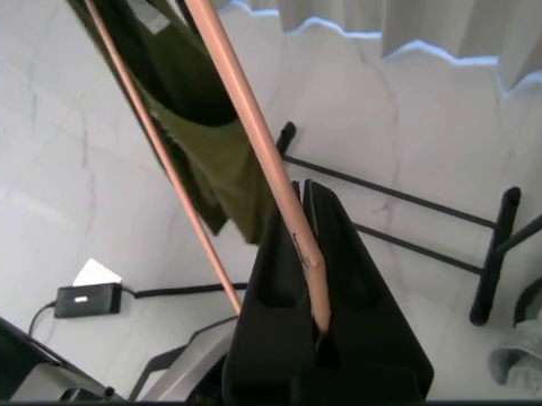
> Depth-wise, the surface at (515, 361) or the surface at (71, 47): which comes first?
surface at (515, 361)
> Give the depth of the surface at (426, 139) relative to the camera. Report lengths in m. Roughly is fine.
1.2
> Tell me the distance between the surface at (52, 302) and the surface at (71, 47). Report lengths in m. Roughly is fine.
1.2
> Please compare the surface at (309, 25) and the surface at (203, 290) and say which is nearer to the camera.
surface at (203, 290)
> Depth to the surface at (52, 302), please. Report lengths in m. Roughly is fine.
1.2
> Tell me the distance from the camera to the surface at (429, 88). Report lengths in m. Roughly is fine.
1.2
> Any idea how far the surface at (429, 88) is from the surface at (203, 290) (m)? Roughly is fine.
1.0
